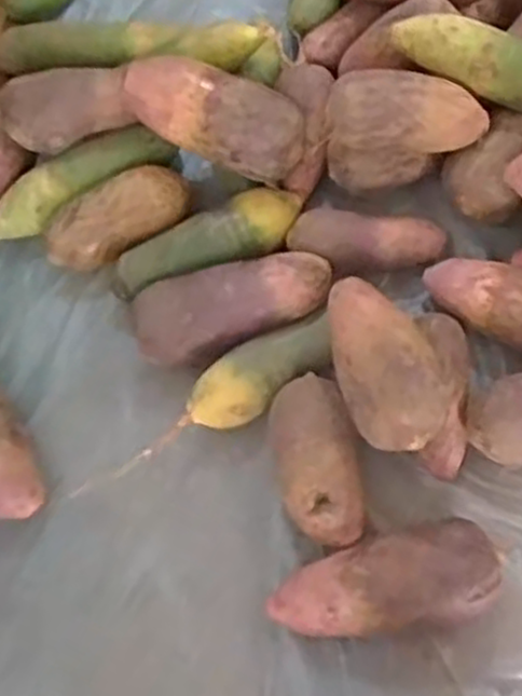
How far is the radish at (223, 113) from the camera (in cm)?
72.4
